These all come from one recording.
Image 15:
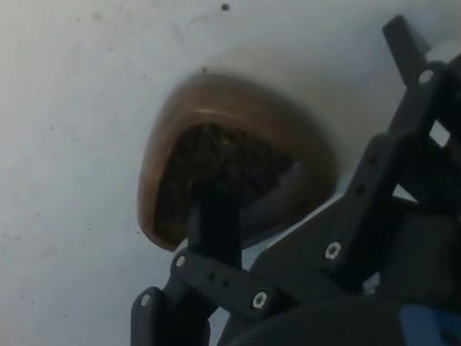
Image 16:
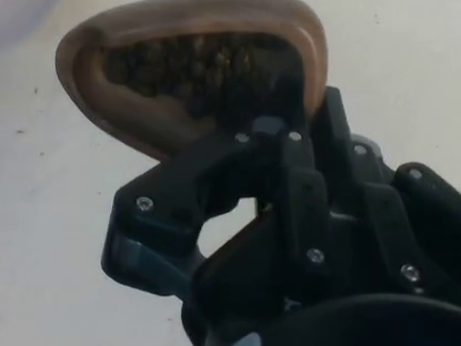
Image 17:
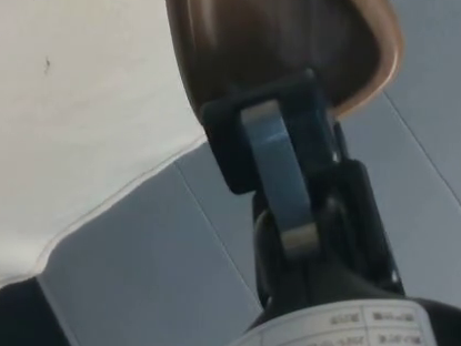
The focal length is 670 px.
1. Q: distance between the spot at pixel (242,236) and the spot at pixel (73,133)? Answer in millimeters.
825
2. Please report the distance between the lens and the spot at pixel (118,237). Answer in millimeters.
1384
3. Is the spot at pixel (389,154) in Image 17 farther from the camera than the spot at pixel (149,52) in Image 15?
Yep.
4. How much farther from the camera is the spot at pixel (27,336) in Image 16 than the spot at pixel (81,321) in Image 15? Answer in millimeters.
186
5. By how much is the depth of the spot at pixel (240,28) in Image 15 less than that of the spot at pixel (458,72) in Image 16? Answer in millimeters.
284
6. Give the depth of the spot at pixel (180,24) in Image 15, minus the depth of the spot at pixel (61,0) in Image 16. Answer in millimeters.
-150
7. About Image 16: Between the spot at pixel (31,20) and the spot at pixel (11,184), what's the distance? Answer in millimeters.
159
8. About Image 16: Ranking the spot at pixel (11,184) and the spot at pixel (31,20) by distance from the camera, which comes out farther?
spot at pixel (11,184)
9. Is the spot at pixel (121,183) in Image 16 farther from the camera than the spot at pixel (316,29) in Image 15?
Yep.
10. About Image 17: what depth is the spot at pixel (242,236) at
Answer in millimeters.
1266
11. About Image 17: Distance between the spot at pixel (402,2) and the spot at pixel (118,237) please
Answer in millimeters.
704
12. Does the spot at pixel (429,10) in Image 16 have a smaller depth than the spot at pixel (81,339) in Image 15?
Nope.
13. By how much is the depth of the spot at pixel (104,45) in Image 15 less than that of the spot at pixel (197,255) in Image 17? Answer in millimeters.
1051
